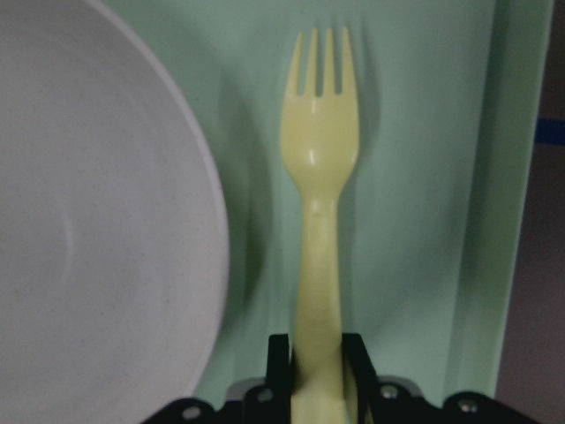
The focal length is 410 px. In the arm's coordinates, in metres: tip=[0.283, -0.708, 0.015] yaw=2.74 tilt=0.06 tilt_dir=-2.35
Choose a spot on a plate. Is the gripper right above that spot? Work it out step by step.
Plate: at (115, 223)
Going straight down, the gripper lands at: (314, 360)
Offset right in the picture: about -0.077 m
Offset up in the picture: about 0.056 m
Picture right, in the arm's axes = (cos(yaw), sin(yaw)) = (cos(2.74), sin(2.74)) = (-0.920, 0.391)
Picture up, in the arm's axes = (-sin(yaw), cos(yaw)) = (-0.391, -0.920)
Move = offset right * picture right + offset up * picture up = -0.077 * (-0.920, 0.391) + 0.056 * (-0.391, -0.920) = (0.049, -0.082) m
Target = tip + move = (0.283, -0.708) + (0.049, -0.082) = (0.332, -0.790) m
Distance to move = sqrt(0.049^2 + (-0.082)^2) = 0.096 m
Lined up (within 0.02 m)? 0.096 >= 0.02, so no
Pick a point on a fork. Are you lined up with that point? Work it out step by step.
Fork: at (319, 124)
Going straight down, the gripper lands at: (314, 360)
Offset right in the picture: about 0.002 m
Offset up in the picture: about 0.090 m
Picture right, in the arm's axes = (cos(yaw), sin(yaw)) = (cos(2.74), sin(2.74)) = (-0.920, 0.391)
Picture up, in the arm's axes = (-sin(yaw), cos(yaw)) = (-0.391, -0.920)
Move = offset right * picture right + offset up * picture up = 0.002 * (-0.920, 0.391) + 0.090 * (-0.391, -0.920) = (-0.037, -0.082) m
Target = tip + move = (0.283, -0.708) + (-0.037, -0.082) = (0.246, -0.790) m
Distance to move = sqrt((-0.037)^2 + (-0.082)^2) = 0.090 m
Lined up (within 0.02 m)? 0.090 >= 0.02, so no
